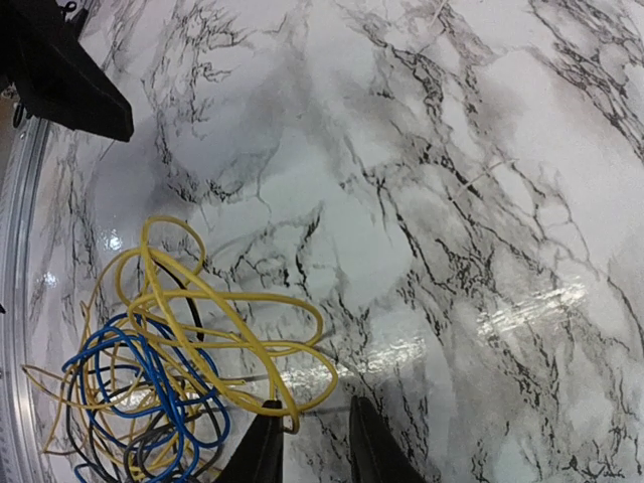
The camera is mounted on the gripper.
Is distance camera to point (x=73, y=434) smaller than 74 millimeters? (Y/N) N
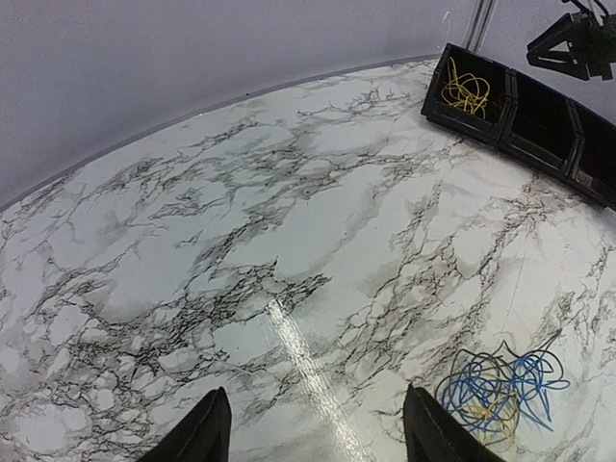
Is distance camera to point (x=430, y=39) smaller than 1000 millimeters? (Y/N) Y
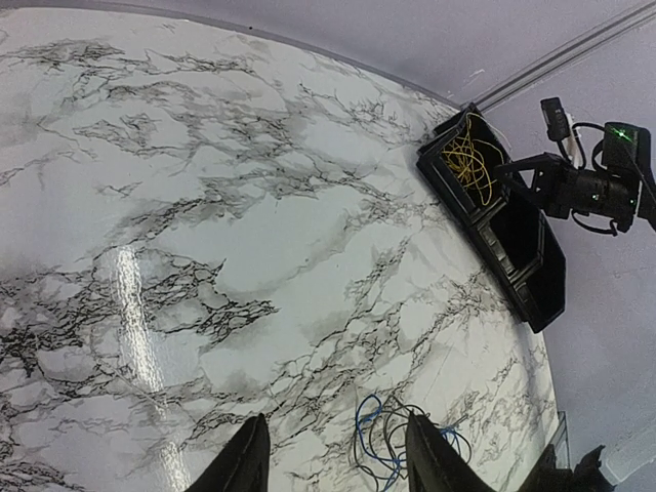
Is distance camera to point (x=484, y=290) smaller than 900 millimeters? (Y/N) Y
